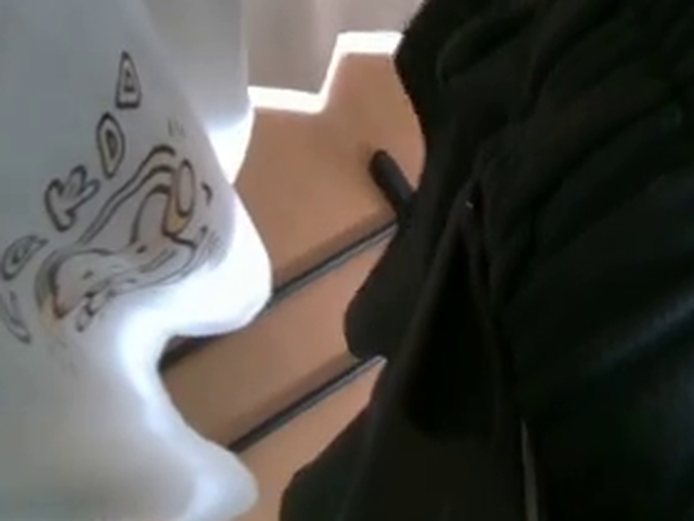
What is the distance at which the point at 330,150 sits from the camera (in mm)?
1362

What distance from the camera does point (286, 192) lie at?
1.342 m

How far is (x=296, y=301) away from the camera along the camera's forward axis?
129.8cm

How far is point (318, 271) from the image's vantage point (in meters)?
1.309

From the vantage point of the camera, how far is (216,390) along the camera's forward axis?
126.4 cm

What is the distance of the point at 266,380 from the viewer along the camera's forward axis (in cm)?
126.5

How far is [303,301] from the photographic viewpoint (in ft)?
4.257

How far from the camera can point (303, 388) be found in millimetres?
1261
